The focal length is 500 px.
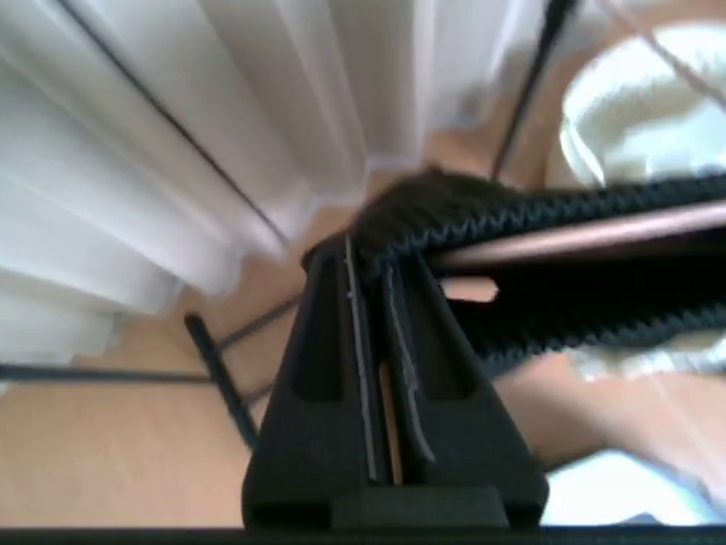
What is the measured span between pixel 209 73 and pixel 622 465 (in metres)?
0.981

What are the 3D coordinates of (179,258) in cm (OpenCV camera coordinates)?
(-40.9, -3.1, 106.5)

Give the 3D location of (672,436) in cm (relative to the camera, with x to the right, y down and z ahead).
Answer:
(69.9, 37.3, 116.7)

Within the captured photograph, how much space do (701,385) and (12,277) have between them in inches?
58.92

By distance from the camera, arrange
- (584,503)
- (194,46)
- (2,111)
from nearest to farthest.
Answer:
(2,111)
(194,46)
(584,503)

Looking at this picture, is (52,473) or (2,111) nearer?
(2,111)

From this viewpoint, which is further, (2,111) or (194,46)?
(194,46)

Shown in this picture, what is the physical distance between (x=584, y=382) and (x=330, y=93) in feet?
2.923

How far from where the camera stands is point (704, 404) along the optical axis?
118.0 centimetres

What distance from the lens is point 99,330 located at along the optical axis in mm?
1282

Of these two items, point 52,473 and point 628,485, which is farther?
point 52,473

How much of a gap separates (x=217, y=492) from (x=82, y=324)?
553 mm

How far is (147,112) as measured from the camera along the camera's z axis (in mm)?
703

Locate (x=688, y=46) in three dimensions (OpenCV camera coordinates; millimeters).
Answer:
(701, -490, 1116)

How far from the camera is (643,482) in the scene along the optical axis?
35.77 inches

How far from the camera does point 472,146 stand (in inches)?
56.33

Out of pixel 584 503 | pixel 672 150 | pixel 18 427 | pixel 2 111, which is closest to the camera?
pixel 2 111

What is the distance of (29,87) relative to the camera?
22.96 inches

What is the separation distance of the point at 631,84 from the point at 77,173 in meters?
1.233

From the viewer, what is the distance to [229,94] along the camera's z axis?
835 mm

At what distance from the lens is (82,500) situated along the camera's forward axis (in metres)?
1.276

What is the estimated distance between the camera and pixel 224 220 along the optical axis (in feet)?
3.714

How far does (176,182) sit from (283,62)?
0.303 meters
